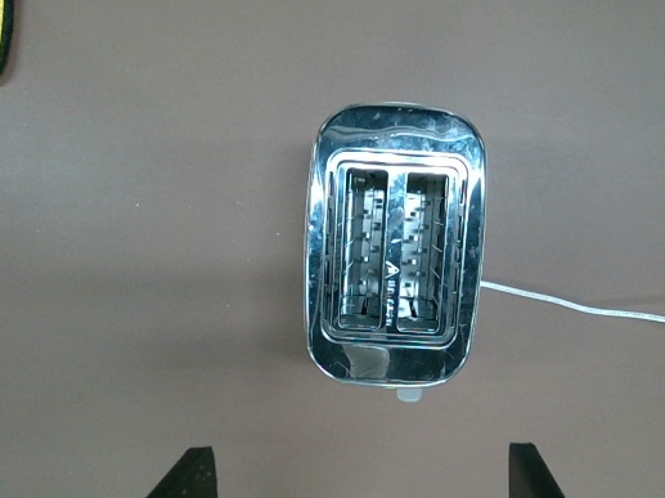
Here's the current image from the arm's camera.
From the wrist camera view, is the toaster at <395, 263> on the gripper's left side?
No.
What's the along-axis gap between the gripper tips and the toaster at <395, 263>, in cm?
27.9 centimetres.
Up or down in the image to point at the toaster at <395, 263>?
Up.
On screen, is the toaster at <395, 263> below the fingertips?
No.
